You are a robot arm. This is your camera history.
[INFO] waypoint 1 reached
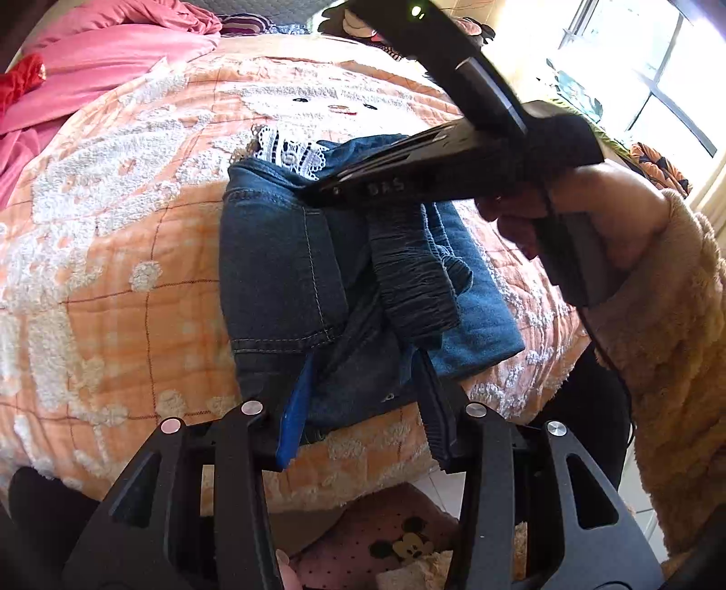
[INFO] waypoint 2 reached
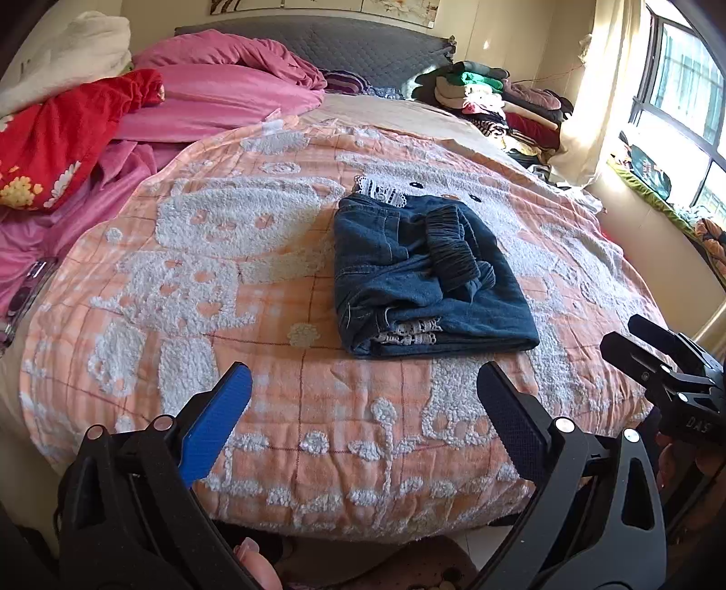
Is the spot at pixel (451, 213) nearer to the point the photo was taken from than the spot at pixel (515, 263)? yep
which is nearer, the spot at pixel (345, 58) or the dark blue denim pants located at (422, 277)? dark blue denim pants located at (422, 277)
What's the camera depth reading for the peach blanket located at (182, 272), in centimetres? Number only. 23.5
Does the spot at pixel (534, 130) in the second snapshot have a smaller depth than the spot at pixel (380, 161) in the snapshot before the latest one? nope
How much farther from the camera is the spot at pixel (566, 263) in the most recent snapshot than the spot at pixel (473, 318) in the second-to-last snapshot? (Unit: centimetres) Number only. 18.2
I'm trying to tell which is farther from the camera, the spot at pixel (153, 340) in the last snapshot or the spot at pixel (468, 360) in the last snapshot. spot at pixel (468, 360) in the last snapshot
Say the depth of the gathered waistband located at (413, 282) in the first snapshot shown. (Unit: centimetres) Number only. 13.4
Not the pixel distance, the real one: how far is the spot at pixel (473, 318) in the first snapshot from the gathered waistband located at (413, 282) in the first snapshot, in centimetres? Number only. 7.4
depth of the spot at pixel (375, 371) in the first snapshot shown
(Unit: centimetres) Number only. 14.0
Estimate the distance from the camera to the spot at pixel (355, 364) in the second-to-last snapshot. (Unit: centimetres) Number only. 13.7
